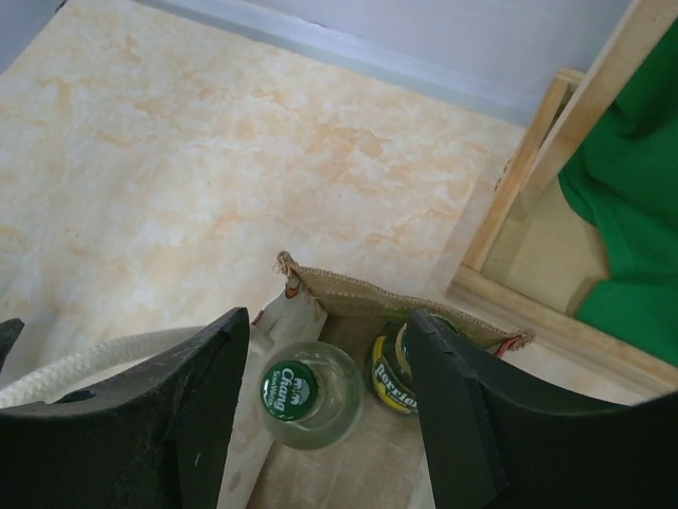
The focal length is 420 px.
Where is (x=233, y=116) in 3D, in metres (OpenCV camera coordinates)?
(-0.116, -0.156, 0.454)

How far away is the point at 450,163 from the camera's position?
0.41 m

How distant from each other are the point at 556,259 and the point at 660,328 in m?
0.09

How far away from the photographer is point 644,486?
3.9 centimetres

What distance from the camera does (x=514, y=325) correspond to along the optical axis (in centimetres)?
33.3

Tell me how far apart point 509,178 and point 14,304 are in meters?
0.47

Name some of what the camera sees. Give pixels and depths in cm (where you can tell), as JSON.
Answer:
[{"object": "clear bottle", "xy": [301, 398]}, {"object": "green bottle", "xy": [394, 375], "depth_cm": 21.9}]

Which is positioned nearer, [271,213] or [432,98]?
[271,213]

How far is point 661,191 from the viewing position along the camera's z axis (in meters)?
0.30

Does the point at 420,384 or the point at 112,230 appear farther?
the point at 112,230

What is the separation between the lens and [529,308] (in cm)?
30.7

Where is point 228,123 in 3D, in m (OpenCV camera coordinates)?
(-0.121, -0.147, 0.452)

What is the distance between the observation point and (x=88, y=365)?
13.9 centimetres

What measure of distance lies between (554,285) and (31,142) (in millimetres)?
570

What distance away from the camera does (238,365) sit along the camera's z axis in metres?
0.13

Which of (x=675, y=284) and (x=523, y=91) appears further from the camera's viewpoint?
(x=523, y=91)

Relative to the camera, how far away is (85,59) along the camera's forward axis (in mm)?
503

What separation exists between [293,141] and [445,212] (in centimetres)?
17.3
